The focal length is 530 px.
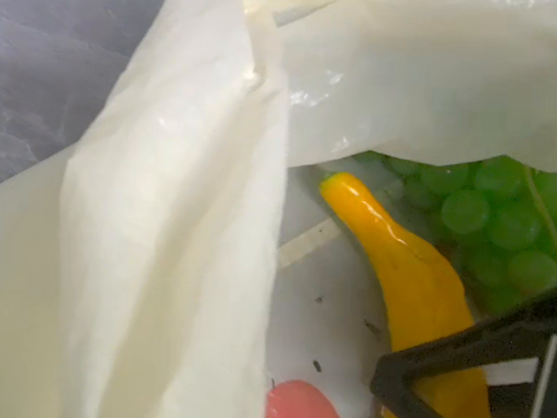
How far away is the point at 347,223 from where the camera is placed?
0.851ft

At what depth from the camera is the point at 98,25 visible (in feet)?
0.77

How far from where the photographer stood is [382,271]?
0.25m

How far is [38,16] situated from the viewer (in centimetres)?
21.8

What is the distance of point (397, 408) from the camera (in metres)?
0.20

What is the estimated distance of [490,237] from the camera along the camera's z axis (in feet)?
0.86

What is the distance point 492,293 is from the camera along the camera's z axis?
0.27 m

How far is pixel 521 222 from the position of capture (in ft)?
0.84

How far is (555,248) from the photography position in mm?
255
